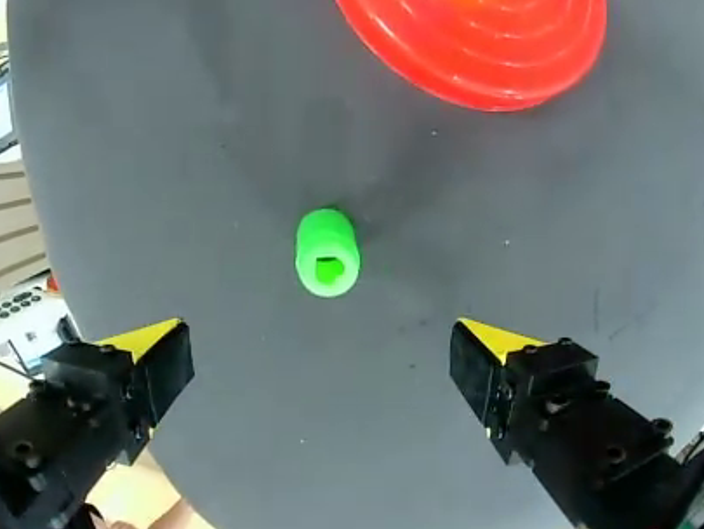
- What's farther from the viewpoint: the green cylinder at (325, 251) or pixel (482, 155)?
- Pixel (482, 155) is deeper.
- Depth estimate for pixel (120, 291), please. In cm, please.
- It's roughly 18.6 centimetres from the lens.
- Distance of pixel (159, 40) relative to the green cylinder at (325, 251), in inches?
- I get 5.6 inches.
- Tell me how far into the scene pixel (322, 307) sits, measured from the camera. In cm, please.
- Roughly 19.5 centimetres.
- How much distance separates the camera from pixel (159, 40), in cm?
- The camera is 14.6 centimetres from pixel (159, 40).
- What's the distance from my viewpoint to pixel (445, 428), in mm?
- It's about 230 millimetres away.
